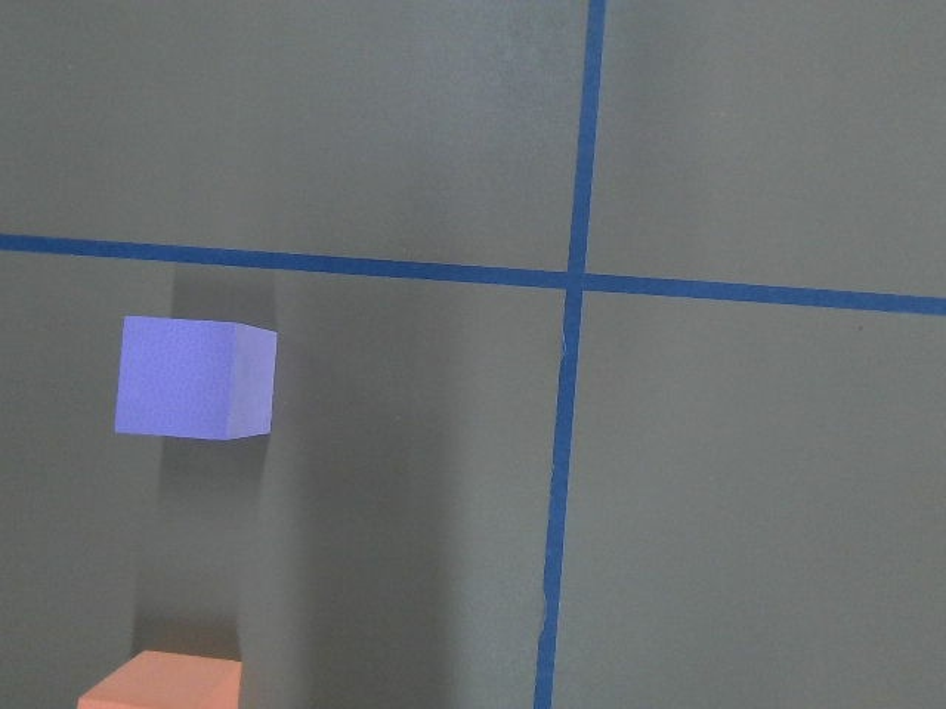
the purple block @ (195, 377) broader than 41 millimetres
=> yep
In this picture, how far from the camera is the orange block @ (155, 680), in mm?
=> 373 millimetres
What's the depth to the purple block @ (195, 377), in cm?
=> 35.0 centimetres
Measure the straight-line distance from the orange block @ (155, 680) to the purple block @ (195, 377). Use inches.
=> 6.8 inches
